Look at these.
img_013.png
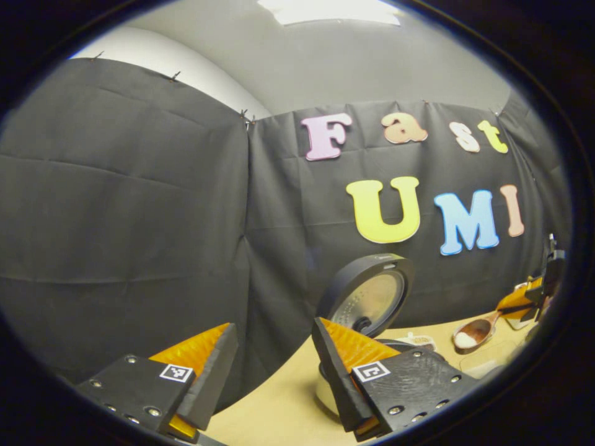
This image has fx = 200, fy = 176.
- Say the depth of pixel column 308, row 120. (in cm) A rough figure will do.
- 108 cm
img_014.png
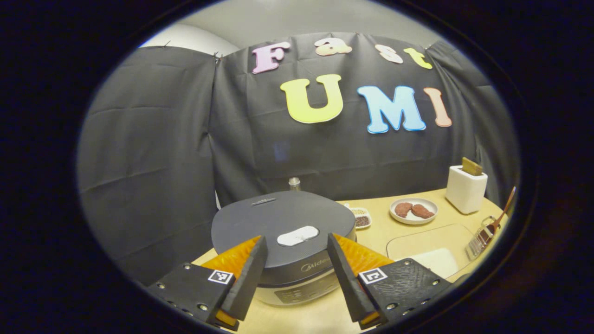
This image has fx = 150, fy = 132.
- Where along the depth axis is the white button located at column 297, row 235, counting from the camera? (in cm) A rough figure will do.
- 18 cm
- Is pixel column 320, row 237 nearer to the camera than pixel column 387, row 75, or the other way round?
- pixel column 320, row 237
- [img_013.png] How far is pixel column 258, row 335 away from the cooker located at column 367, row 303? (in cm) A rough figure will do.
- 83 cm
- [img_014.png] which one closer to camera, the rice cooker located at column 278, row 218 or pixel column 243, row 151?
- the rice cooker located at column 278, row 218
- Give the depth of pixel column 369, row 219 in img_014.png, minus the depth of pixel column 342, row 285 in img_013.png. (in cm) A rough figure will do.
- 14 cm
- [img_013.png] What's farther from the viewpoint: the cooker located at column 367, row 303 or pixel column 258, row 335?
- pixel column 258, row 335
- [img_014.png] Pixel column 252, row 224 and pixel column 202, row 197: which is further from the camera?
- pixel column 202, row 197
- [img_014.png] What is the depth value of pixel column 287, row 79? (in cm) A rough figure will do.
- 73 cm
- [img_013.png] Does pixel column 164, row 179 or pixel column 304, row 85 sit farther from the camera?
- pixel column 304, row 85
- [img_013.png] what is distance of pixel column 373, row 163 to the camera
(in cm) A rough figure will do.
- 89 cm
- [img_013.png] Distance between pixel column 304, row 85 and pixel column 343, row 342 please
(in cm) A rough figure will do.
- 306 cm
